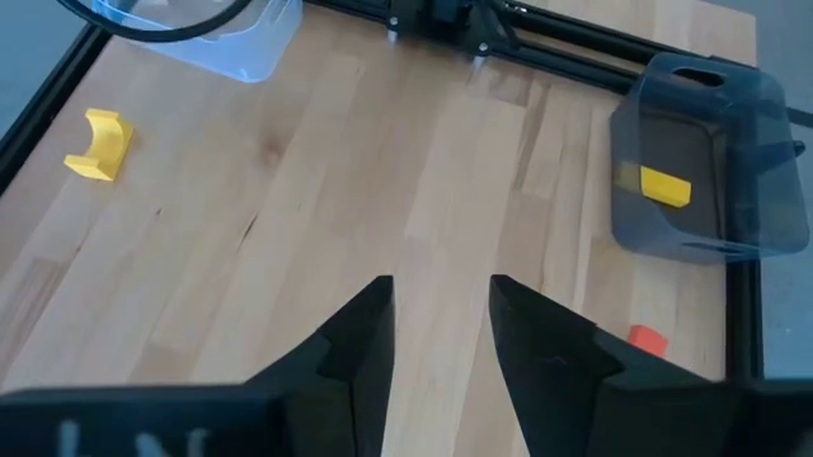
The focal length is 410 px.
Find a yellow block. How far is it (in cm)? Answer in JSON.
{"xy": [100, 142], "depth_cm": 39.8}
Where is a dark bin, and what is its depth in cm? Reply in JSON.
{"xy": [712, 152], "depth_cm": 47.3}
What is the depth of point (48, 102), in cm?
42.3
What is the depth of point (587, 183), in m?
0.45
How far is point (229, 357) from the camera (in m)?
0.36
